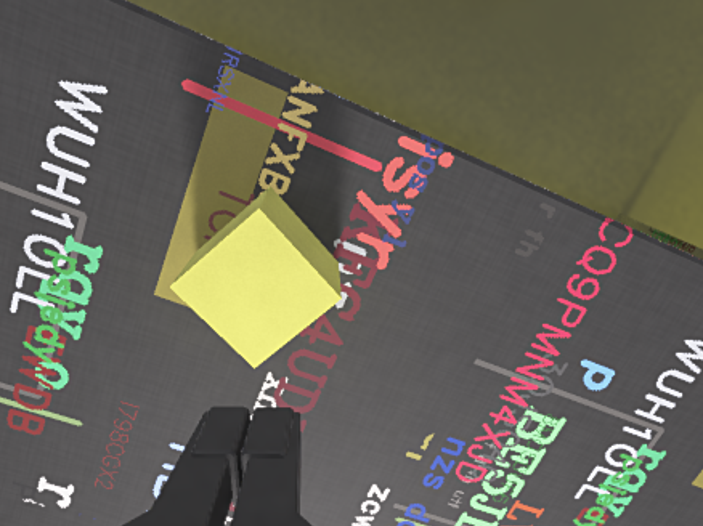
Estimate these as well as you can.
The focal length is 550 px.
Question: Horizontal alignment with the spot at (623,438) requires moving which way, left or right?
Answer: From what I can see, right.

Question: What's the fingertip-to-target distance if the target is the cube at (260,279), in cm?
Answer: About 6.3 centimetres from the cube at (260,279).

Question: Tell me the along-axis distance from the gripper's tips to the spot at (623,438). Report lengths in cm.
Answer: Approx. 10.6 centimetres.

